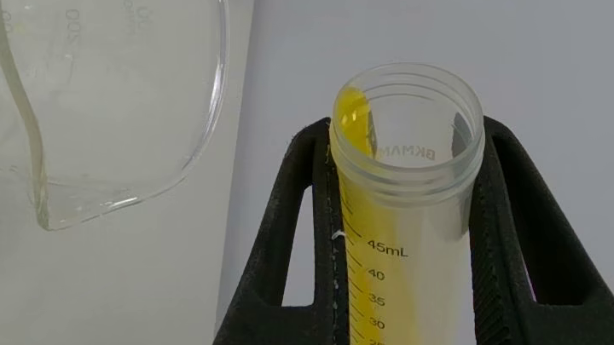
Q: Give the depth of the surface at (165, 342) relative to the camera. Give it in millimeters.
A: Roughly 326mm
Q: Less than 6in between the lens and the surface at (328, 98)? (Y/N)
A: N
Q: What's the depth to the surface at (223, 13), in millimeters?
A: Roughly 375mm
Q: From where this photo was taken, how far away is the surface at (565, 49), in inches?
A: Roughly 13.7in
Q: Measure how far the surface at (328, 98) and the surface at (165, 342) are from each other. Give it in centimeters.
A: Roughly 19.2cm
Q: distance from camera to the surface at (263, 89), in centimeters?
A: Roughly 41.6cm
